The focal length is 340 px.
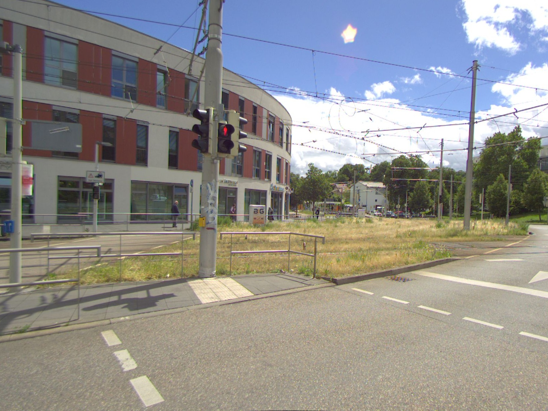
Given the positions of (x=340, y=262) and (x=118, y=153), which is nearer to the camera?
(x=340, y=262)

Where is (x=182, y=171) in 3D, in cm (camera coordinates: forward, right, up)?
(2568, -685, 243)

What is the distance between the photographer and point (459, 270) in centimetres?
796

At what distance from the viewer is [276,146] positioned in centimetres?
3756

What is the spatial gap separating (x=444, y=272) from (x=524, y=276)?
168 cm

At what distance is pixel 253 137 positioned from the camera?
3244cm

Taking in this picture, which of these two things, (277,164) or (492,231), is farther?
(277,164)

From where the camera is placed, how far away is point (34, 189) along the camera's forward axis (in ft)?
65.4

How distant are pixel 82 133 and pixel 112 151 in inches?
75.4

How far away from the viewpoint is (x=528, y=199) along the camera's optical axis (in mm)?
58375

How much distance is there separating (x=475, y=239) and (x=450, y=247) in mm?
3763

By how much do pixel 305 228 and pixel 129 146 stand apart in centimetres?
1302

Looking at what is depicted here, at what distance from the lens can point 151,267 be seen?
7.24 m

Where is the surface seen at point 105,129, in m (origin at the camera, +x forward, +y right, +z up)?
(22.01, -10.66, 4.58)

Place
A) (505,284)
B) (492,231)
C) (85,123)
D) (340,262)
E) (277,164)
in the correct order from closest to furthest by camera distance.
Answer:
(505,284) → (340,262) → (492,231) → (85,123) → (277,164)

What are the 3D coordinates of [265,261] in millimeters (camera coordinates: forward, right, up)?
(8680, -207, -1380)

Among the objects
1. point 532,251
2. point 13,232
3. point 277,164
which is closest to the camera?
point 13,232

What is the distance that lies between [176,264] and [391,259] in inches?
205

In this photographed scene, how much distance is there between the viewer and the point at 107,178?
73.0ft

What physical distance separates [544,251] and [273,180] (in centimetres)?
2763

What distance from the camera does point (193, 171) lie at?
2643cm

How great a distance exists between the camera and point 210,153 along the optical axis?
710 centimetres

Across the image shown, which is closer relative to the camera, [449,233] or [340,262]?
[340,262]
